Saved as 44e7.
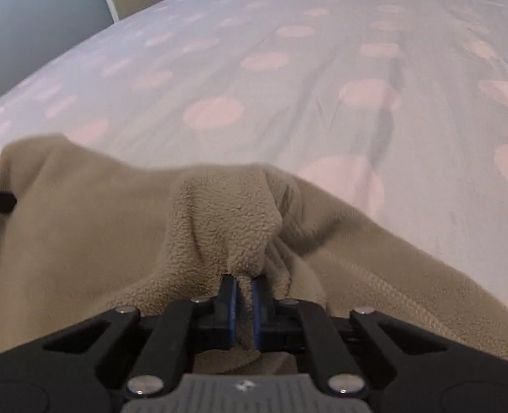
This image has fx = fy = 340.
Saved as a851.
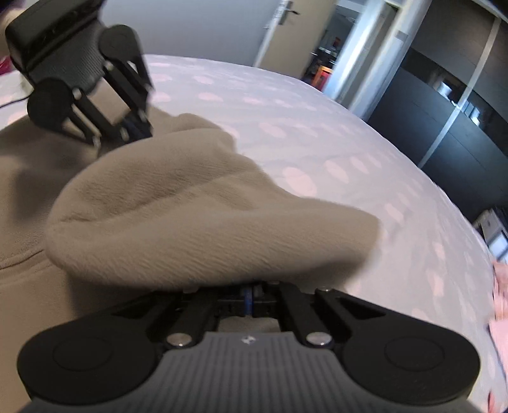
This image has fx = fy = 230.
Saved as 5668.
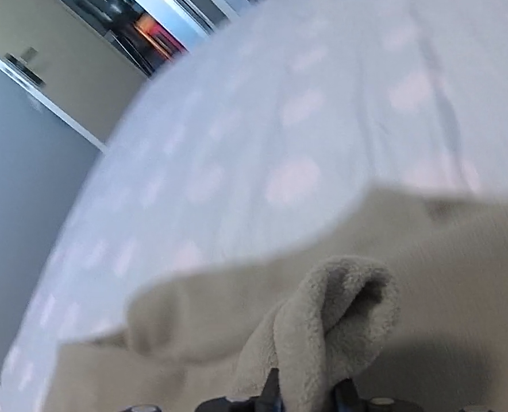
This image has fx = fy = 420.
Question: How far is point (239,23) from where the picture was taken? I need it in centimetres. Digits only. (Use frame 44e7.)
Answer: 66.0

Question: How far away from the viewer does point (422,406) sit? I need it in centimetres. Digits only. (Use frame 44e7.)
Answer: 4.7

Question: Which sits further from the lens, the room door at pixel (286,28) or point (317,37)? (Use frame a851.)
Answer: point (317,37)

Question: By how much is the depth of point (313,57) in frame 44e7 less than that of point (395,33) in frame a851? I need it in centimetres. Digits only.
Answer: 93.3

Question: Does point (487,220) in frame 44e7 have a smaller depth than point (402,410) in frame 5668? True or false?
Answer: False

